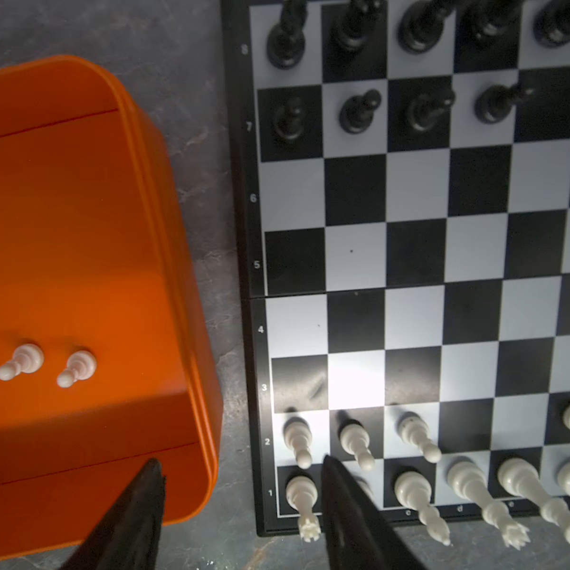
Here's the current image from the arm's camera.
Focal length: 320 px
[request] On which side of the board seen at (473,268) does the gripper appear in the picture, right or left?
[reply] Left.
[request] To steer the gripper away from the board seen at (473,268), which vertical direction in the image is correct?
[reply] Down.
